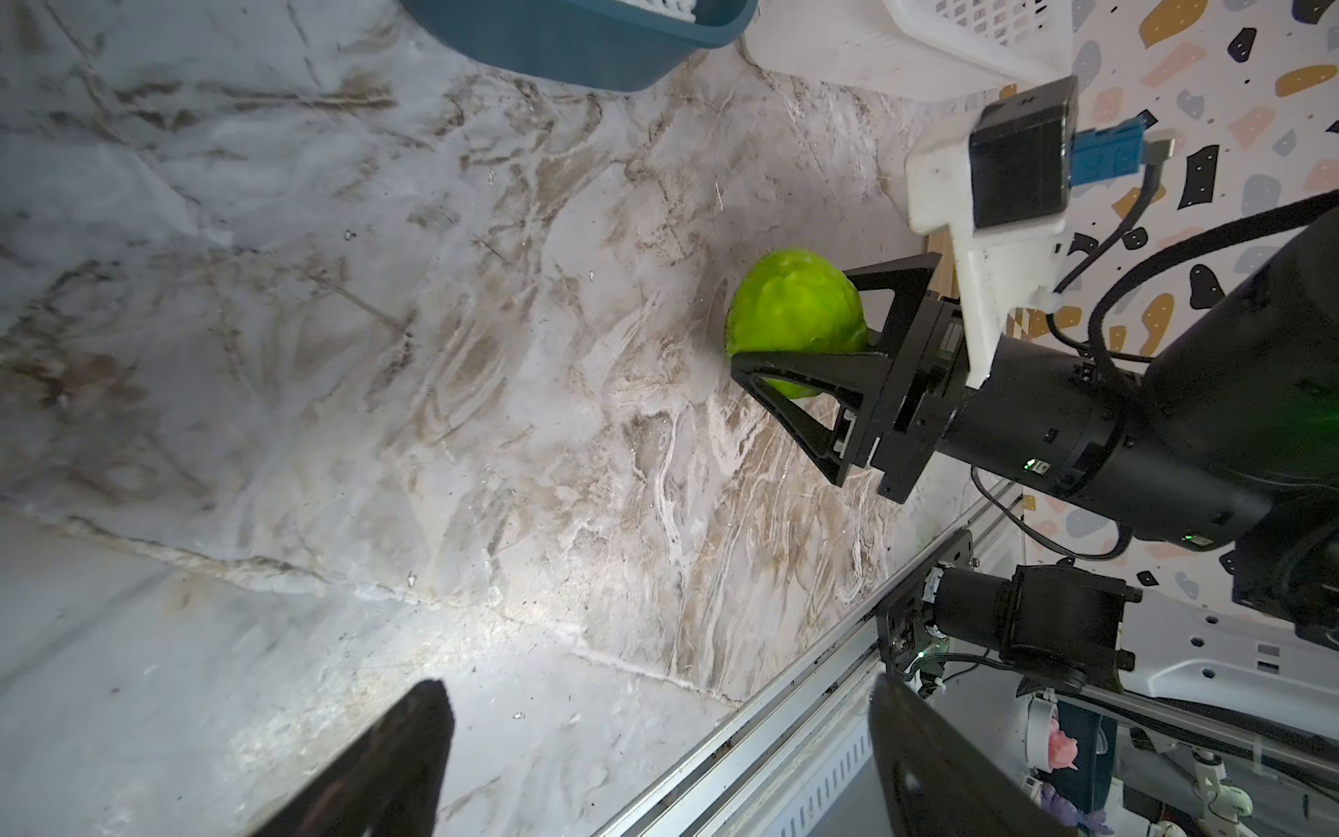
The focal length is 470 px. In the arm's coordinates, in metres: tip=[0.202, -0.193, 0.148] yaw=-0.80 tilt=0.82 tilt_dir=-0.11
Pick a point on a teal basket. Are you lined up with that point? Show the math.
Teal basket: pixel (607, 44)
Going straight down, the gripper lands at: (460, 567)
Offset right in the picture ~ 0.041 m
Offset up in the picture ~ 0.199 m
Picture right, in the arm's axes = (cos(yaw), sin(yaw)) = (cos(-0.80), sin(-0.80)) = (0.697, -0.717)
Picture up, in the arm's axes = (-sin(yaw), cos(yaw)) = (0.717, 0.697)
Move = offset right * picture right + offset up * picture up = 0.041 * (0.697, -0.717) + 0.199 * (0.717, 0.697) = (0.171, 0.109) m
Goal = tip + move = (0.202, -0.193) + (0.171, 0.109) = (0.373, -0.084) m
Distance to move = sqrt(0.171**2 + 0.109**2) = 0.203 m
Lined up (within 0.02 m)? 0.203 >= 0.02, so no
